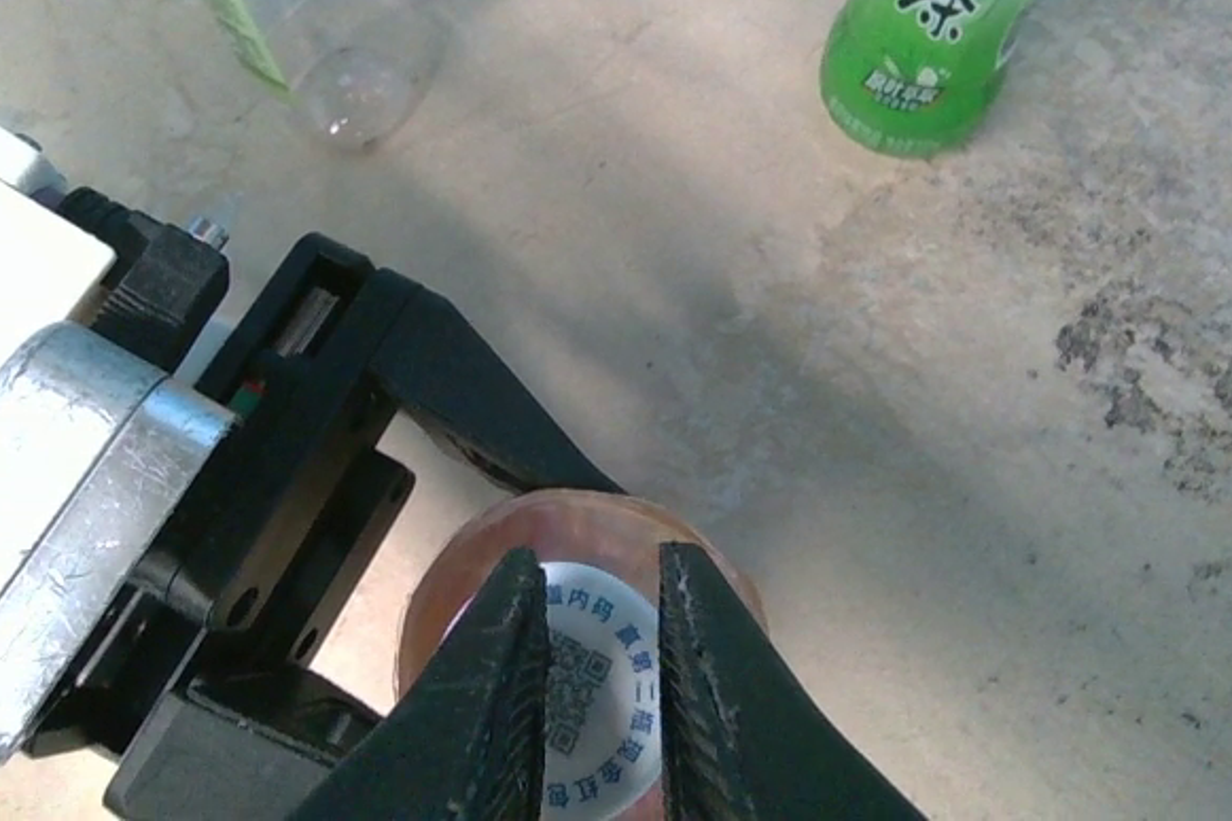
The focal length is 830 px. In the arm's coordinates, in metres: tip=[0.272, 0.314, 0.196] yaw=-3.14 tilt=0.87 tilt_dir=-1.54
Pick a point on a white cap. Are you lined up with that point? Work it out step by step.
White cap: pixel (603, 720)
Spot straight below the gripper: (607, 594)
Error right in the picture ≈ -0.001 m
Error up in the picture ≈ -0.014 m
Picture right, in the arm's axes = (cos(yaw), sin(yaw)) = (cos(-3.14), sin(-3.14)) = (-1.000, -0.002)
Picture up, in the arm's axes = (-sin(yaw), cos(yaw)) = (0.002, -1.000)
Move = error right * picture right + error up * picture up = -0.001 * (-1.000, -0.002) + (-0.014) * (0.002, -1.000) = (0.001, 0.014) m
New position = tip + move = (0.272, 0.314) + (0.001, 0.014) = (0.273, 0.328) m
Length of the move = sqrt(0.001^2 + 0.014^2) = 0.014 m
Lined up (within 0.02 m)? 0.014 < 0.02, so yes
